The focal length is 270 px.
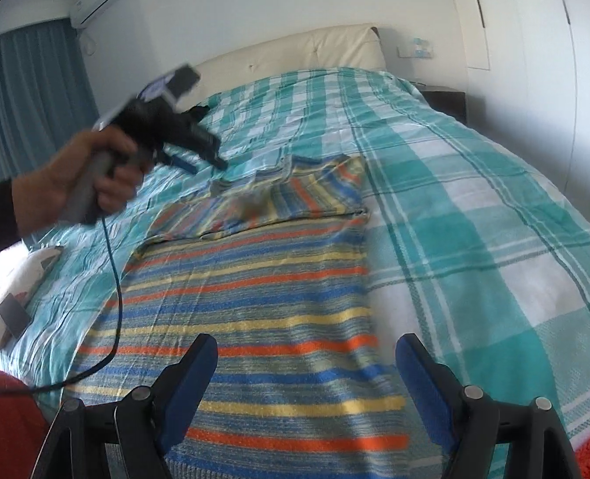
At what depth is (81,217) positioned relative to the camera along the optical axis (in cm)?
18.5

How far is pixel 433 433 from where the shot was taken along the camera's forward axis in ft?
0.200

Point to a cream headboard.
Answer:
(302, 47)

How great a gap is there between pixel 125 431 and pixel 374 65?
183.2cm

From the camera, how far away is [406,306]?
0.205 metres

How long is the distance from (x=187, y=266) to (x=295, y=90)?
1.323m

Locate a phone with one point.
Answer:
(12, 315)

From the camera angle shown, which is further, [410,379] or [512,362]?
[512,362]

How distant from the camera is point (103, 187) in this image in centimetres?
19.9

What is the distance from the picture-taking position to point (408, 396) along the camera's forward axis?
0.146m

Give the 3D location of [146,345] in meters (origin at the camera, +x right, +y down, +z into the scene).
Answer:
(-0.156, 0.106, 0.236)

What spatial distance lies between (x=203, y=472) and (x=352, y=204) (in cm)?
33.5

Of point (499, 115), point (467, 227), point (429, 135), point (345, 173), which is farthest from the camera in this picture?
point (499, 115)

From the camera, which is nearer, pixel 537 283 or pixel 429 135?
pixel 537 283

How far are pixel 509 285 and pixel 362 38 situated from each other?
5.654ft

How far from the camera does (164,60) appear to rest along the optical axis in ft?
5.299

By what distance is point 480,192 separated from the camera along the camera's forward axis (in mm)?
300

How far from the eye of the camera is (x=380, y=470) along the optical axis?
11.0cm

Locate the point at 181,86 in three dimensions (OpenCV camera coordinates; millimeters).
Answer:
(-121, -166, 237)
